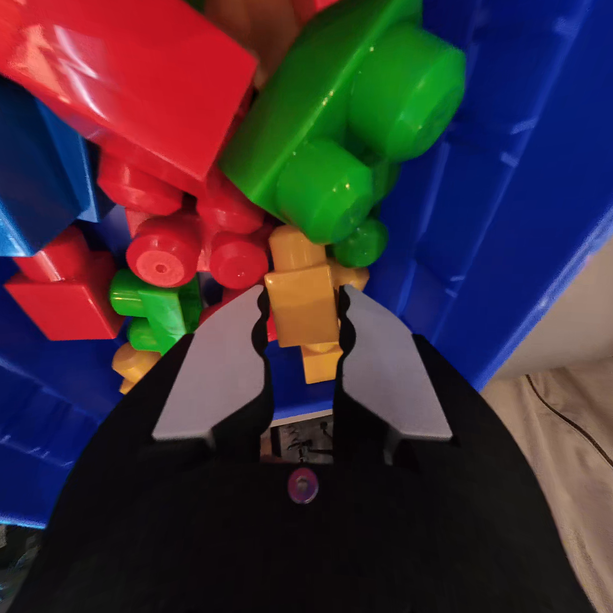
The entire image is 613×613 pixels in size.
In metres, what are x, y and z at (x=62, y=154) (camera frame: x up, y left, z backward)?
(0.050, 0.081, -0.085)

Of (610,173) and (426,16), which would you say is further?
(426,16)

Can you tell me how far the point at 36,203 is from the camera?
7.6 centimetres

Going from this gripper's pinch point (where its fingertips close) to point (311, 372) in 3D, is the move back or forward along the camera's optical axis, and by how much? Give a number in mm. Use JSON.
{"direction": "forward", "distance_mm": 57}

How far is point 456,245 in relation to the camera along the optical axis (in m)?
0.091

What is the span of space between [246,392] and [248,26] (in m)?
0.102

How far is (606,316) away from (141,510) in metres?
0.437

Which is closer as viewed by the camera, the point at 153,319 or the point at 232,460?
the point at 232,460

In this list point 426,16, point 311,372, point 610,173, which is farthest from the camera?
point 311,372

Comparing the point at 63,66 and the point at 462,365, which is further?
the point at 462,365

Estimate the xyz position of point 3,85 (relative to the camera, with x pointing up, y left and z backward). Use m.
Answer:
(0.058, 0.080, -0.068)

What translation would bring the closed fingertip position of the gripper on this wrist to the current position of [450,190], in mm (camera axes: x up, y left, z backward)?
(30, -50, 56)

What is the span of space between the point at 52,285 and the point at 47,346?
0.150 feet

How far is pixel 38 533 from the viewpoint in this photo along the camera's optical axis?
255.7cm

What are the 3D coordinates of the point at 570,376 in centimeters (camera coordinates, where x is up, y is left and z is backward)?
(-10.9, -41.3, -40.3)

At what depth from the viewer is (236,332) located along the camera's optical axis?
0.305 feet

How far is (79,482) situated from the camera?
0.174 ft

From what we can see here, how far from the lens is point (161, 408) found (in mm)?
67

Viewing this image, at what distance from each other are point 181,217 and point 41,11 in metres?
0.067

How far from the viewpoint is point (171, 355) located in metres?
0.083

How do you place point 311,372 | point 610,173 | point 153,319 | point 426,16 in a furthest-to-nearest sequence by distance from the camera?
point 311,372 > point 153,319 > point 426,16 > point 610,173

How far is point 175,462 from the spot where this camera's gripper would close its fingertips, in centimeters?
10.1

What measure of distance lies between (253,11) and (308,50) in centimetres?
1.9

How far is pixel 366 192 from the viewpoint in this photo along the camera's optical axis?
70 millimetres

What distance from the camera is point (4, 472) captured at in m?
0.117

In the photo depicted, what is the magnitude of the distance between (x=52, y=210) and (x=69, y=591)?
97 millimetres

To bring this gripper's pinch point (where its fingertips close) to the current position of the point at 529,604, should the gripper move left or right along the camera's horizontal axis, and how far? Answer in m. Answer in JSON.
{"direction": "right", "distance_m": 0.033}
